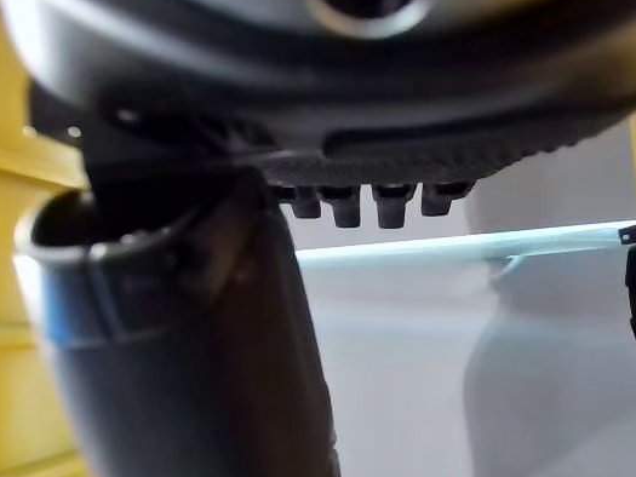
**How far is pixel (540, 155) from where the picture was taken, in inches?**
7.1

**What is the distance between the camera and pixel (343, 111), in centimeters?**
6.4

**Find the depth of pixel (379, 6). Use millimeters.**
56

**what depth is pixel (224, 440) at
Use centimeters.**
6.3

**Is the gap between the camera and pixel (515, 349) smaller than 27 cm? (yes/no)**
yes

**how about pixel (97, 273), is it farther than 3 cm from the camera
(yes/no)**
yes

